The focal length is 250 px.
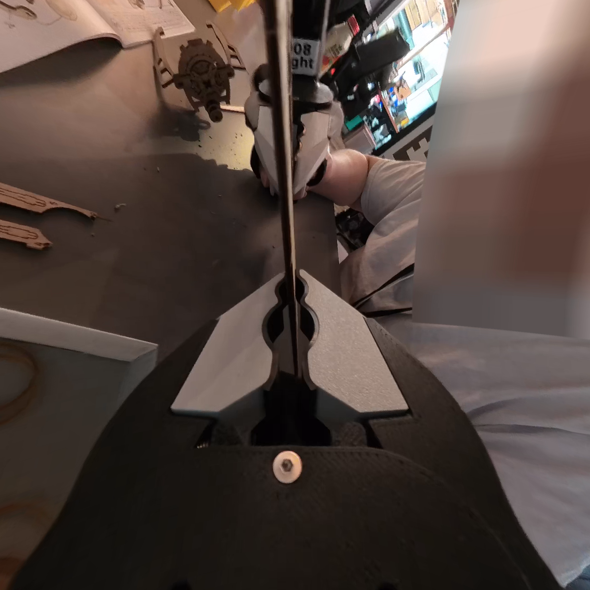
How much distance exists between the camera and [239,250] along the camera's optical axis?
233 millimetres

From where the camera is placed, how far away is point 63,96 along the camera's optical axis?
154 mm

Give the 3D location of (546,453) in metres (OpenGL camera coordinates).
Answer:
(0.198, -0.124, -0.195)

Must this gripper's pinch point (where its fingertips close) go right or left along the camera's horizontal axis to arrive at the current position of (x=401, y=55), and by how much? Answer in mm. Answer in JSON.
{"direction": "right", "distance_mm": 824}

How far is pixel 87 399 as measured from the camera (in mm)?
116

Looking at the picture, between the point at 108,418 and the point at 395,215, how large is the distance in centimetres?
41.6

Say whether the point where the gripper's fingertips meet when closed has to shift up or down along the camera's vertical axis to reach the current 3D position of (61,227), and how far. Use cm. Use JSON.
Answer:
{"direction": "up", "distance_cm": 2.1}

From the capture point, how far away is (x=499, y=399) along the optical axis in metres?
0.225

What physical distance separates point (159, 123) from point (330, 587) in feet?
0.924

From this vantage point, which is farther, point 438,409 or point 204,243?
point 204,243

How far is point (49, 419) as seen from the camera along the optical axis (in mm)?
104

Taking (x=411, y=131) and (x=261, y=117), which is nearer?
(x=261, y=117)

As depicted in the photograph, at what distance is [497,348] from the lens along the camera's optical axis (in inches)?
9.54

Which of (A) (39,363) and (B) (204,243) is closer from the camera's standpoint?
(A) (39,363)

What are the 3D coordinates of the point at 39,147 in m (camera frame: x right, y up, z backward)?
(-0.140, 0.081, -0.135)

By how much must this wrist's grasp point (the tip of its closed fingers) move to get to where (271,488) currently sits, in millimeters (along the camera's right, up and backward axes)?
(-4, -51, 105)

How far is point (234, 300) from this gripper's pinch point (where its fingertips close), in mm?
77

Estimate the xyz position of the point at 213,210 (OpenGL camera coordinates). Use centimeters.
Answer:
(-7.4, 7.7, -22.4)

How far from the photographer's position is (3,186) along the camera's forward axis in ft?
0.380

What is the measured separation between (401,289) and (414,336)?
0.223 feet

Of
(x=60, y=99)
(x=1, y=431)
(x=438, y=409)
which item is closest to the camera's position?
(x=438, y=409)

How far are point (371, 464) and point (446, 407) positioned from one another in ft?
0.094

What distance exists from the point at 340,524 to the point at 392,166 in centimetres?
48.5

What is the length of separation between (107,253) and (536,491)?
1.138 feet

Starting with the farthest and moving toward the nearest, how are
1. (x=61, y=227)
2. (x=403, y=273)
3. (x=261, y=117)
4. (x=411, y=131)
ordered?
1. (x=411, y=131)
2. (x=403, y=273)
3. (x=261, y=117)
4. (x=61, y=227)

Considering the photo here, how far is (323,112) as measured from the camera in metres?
0.226

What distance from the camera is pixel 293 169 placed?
7.65 inches
